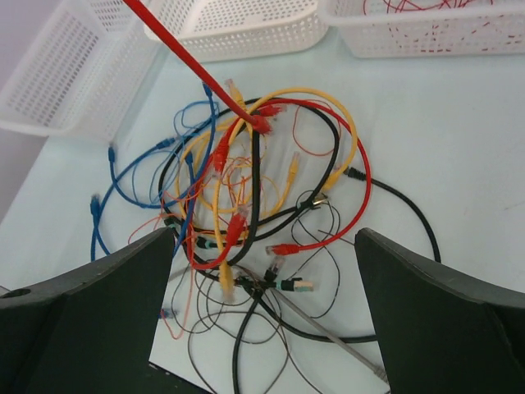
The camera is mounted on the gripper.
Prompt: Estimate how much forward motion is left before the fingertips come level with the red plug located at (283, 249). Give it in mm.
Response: ~127 mm

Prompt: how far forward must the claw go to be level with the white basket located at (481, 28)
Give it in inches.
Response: ~12.1 in

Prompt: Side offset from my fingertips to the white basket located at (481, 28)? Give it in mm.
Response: right by 254 mm

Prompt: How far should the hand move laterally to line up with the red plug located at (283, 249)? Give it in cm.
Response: right by 2.3 cm

